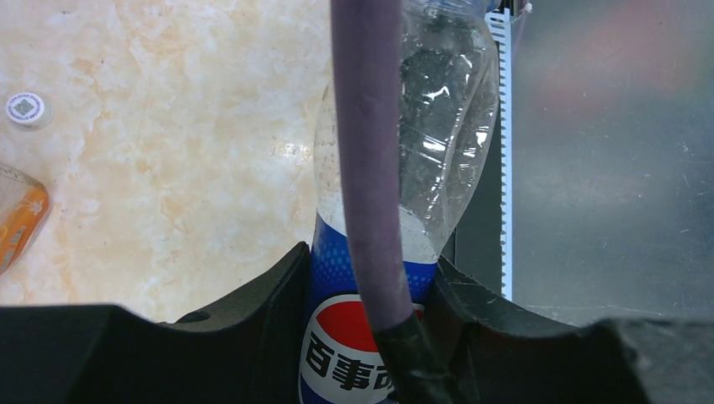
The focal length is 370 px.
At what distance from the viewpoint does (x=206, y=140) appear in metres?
0.355

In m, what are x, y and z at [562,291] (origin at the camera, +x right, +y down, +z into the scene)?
(0.224, 0.097, 0.391)

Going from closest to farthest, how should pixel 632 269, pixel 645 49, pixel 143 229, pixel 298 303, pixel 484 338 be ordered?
1. pixel 484 338
2. pixel 298 303
3. pixel 143 229
4. pixel 632 269
5. pixel 645 49

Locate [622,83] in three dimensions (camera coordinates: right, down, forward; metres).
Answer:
(0.341, -0.153, 0.459)

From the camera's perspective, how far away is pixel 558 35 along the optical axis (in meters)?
0.455

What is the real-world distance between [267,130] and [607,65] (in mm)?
435

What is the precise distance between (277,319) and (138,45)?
14.97 inches

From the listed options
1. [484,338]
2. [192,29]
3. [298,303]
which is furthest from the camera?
[192,29]

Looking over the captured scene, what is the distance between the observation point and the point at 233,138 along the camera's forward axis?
0.360 m

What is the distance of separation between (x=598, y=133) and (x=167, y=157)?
0.485 metres

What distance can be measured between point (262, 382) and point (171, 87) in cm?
35.6

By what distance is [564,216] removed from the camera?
0.409 meters

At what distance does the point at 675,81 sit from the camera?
476mm

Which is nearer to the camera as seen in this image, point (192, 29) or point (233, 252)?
point (233, 252)

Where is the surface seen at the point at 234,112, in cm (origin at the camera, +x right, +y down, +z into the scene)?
(-12.2, -8.9, 36.5)

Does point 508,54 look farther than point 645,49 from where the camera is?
No

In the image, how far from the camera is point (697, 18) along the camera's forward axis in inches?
19.80

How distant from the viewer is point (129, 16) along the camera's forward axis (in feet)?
1.187

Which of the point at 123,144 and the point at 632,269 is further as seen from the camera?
the point at 632,269

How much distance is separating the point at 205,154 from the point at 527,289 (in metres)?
0.357

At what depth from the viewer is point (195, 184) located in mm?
346

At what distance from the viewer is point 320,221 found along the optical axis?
10.7 centimetres

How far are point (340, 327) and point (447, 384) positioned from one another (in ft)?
0.110
